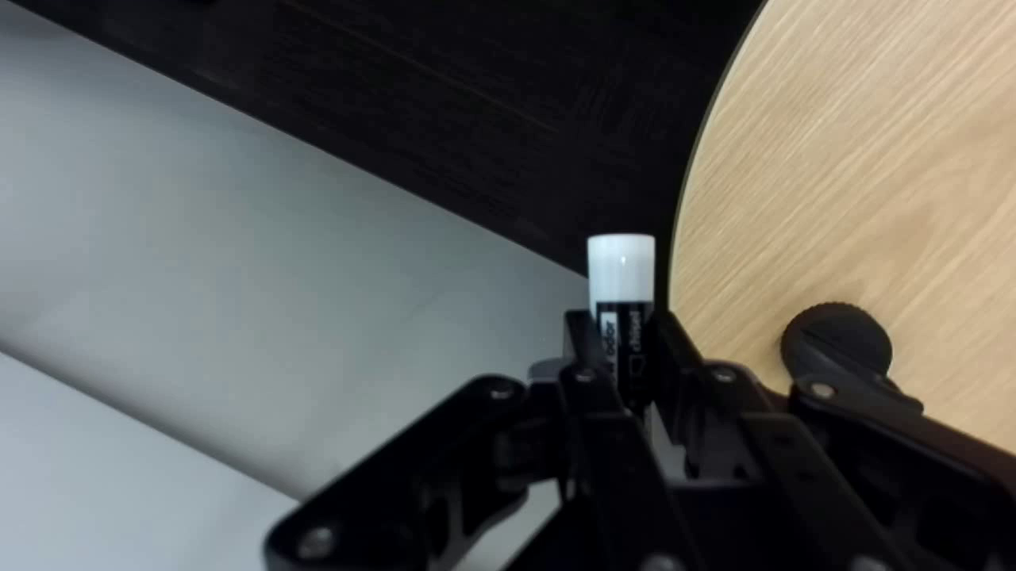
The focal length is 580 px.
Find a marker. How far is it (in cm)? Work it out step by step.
Pixel: (622, 252)
Edge pixels: (621, 234), (621, 386)
Size in the image = 386 - 234 = 152 px
Actual size: about 4.2 cm
Depth = focal length * actual size / size in the image = 580 * 4.2 / 152 = 16.0 cm
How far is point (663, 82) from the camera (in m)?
1.077
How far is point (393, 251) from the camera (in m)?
0.872
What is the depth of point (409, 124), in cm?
117.8
